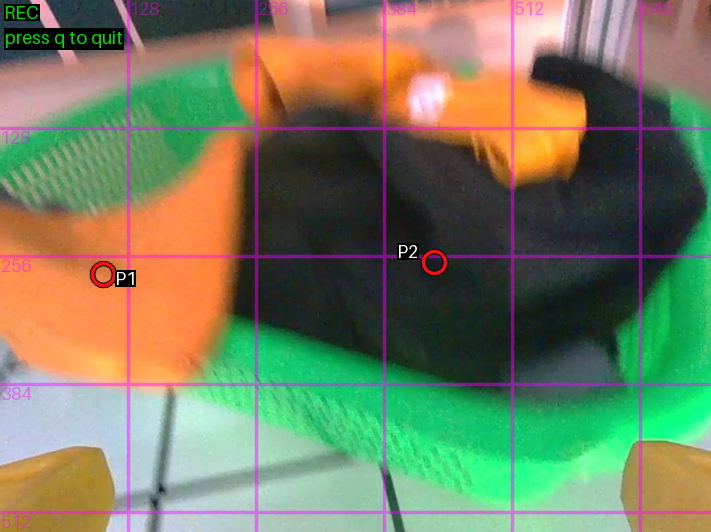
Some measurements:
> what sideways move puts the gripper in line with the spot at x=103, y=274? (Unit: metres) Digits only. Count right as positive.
-0.09
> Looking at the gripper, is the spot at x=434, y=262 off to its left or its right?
right
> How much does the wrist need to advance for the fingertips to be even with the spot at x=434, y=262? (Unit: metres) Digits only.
0.09
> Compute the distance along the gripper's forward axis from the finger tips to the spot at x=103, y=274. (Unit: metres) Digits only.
0.09
